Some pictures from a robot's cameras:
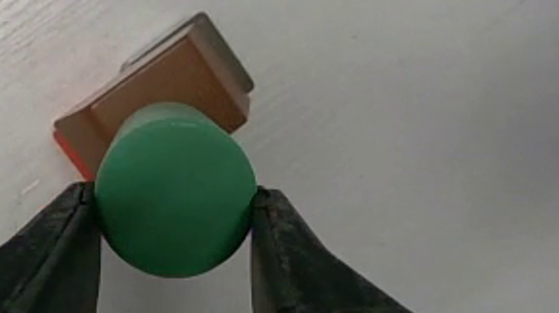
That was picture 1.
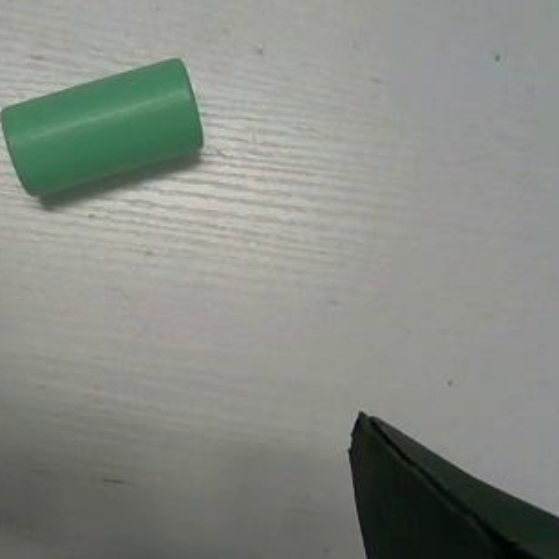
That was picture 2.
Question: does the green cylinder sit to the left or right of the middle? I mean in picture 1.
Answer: left

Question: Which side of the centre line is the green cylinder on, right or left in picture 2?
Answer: left

